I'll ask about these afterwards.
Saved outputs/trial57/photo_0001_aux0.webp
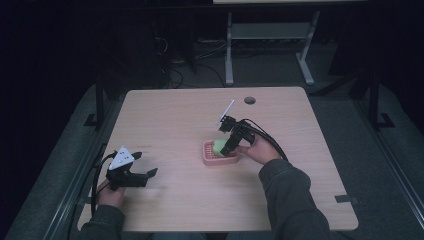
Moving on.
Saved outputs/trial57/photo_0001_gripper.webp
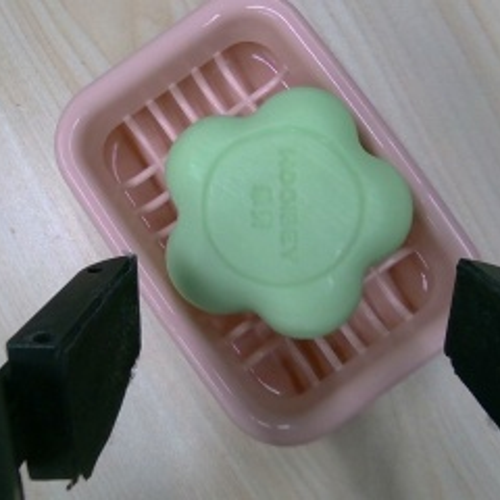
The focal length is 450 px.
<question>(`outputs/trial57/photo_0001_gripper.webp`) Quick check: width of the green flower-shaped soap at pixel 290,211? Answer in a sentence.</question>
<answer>The true width of the green flower-shaped soap at pixel 290,211 is 59 mm.</answer>
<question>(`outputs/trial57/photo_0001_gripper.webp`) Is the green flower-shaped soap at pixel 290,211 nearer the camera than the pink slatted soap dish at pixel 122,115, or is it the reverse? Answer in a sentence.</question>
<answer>Comparing the green flower-shaped soap at pixel 290,211 and the pink slatted soap dish at pixel 122,115, the smaller distance from the camera belongs to the green flower-shaped soap.</answer>
